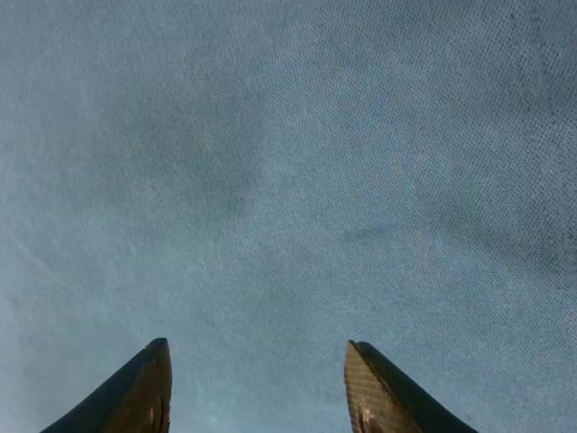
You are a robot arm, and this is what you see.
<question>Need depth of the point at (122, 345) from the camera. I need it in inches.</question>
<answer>8.9 inches</answer>
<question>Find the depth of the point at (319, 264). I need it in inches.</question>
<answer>6.6 inches</answer>
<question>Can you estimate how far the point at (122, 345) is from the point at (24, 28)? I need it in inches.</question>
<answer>6.9 inches</answer>
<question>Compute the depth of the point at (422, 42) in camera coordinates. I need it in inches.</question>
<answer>5.1 inches</answer>
